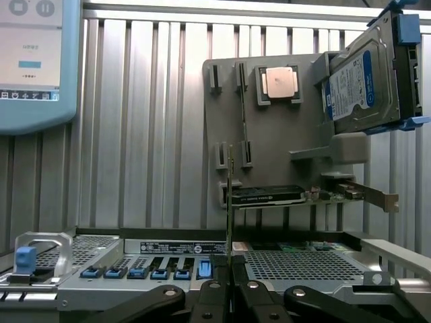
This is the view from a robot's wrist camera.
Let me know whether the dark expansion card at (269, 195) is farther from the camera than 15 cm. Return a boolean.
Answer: True
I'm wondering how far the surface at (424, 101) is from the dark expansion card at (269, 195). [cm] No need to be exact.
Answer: I'd say 30 cm.
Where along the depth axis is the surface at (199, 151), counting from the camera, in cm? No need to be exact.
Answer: Roughly 38 cm.
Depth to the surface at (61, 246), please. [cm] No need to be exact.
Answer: About 24 cm.
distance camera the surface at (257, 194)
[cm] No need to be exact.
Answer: Depth: 31 cm.
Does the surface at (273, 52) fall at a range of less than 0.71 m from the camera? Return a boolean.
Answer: True
